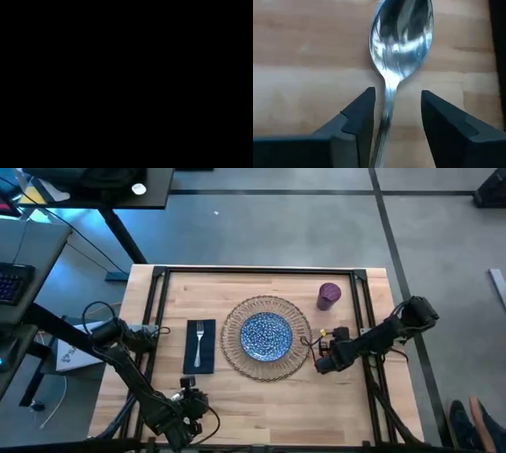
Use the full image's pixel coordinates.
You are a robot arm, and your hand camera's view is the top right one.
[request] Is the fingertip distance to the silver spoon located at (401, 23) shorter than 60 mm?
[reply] yes
